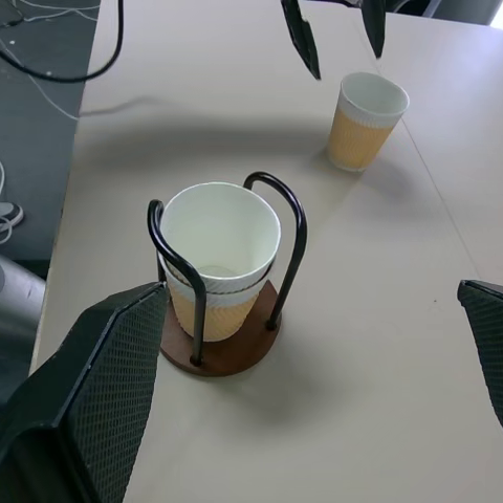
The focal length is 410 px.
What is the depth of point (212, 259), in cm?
30.2
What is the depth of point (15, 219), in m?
1.24
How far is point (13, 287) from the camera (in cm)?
44.8
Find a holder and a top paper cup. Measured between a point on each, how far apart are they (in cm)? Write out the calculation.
Holder: at (227, 356), depth ≈ 30.5 cm
Top paper cup: at (218, 224), depth ≈ 27.9 cm
Gap in the image plane ≈ 9.6 cm
Depth gap = 30.5 − 27.9 = 2.6 cm
Straight-line distance = √(gap in the image plane² + depth gap²) = √(9.6² + 2.6²) = 9.9 cm
